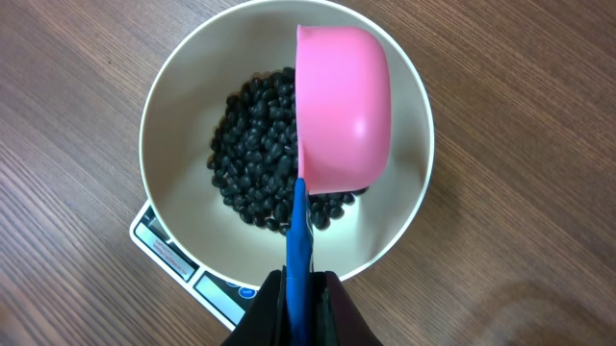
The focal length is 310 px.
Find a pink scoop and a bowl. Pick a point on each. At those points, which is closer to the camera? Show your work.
Pink scoop: at (343, 92), depth: about 11.9 cm
Bowl: at (241, 44), depth: about 20.7 cm
Comparison: 11.9 < 20.7
Closer: pink scoop
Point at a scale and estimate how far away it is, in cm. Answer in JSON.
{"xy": [225, 298], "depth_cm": 26.0}
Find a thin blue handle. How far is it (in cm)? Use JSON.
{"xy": [298, 316], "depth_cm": 7.1}
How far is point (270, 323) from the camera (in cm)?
6.3
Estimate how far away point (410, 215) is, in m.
0.166
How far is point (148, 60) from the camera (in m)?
0.297
